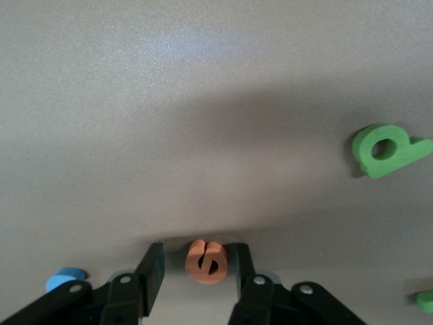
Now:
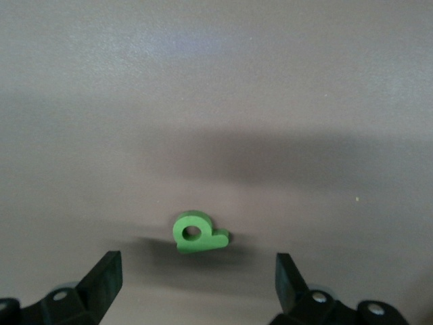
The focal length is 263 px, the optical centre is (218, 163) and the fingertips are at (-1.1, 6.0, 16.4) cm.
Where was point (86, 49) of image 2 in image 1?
out of view
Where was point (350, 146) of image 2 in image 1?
out of view
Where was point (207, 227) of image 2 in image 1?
[403, 136]
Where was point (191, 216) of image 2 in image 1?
[380, 127]
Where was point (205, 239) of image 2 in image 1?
[403, 151]
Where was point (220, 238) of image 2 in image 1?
[422, 145]
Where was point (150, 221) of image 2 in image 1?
[318, 151]
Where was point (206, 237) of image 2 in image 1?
[403, 148]
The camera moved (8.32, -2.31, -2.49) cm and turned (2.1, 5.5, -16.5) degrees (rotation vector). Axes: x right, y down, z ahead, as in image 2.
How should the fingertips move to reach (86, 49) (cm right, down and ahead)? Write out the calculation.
Same point in image 1: out of view, so can't triangulate
Estimated depth ~ 14.6 cm
Right of the camera = (x - centre x) * depth / focal length = (86 - 218) * 14.6 / 263 = -7.3 cm
Down from the camera = (y - centre y) * depth / focal length = (49 - 163) * 14.6 / 263 = -6.3 cm
From the fingertips = (right, down, depth) - fingertips = (-7.3, -6.3, 14.6) - (-1.1, 6.0, 16.4) = (-6.2, -12.3, -1.8) cm
Is that point where the fingertips would close? no
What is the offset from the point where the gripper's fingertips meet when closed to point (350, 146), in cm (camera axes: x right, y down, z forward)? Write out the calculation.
Same point in image 1: out of view, so can't triangulate
Estimated depth ~ 15.1 cm
Right of the camera = (x - centre x) * depth / focal length = (350 - 218) * 15.1 / 263 = 7.6 cm
Down from the camera = (y - centre y) * depth / focal length = (146 - 163) * 15.1 / 263 = -1.0 cm
From the fingertips = (right, down, depth) - fingertips = (7.6, -1.0, 15.1) - (-1.1, 6.0, 16.4) = (8.7, -7.0, -1.3) cm
Is that point where the fingertips would close? no
